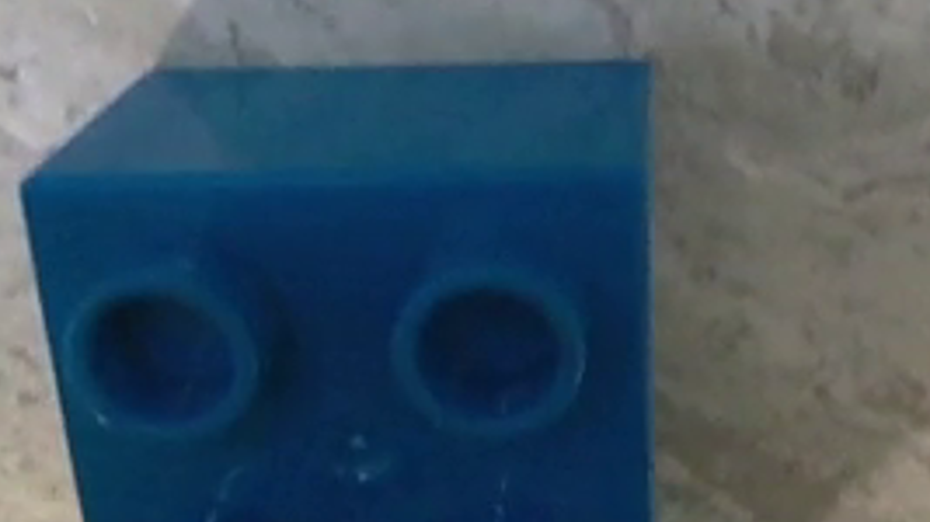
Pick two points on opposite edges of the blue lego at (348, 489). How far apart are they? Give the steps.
Physical size ≈ 3.1 cm
Opposite edges: (80, 495), (648, 484)
Size in the image = √((648 - 80)² + (495 - 484)²) = 568 px
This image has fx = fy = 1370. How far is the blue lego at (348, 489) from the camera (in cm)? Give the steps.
Distance from the camera = focal length · physical size / size in the image = 1370 · 3.1 / 568 = 7.5 cm
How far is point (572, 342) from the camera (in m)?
0.068
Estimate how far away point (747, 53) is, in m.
0.086
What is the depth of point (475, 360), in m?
0.072
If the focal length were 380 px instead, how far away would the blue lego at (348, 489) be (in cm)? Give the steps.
Distance from the camera = focal length · physical size / size in the image = 380 · 3.1 / 568 = 2.1 cm
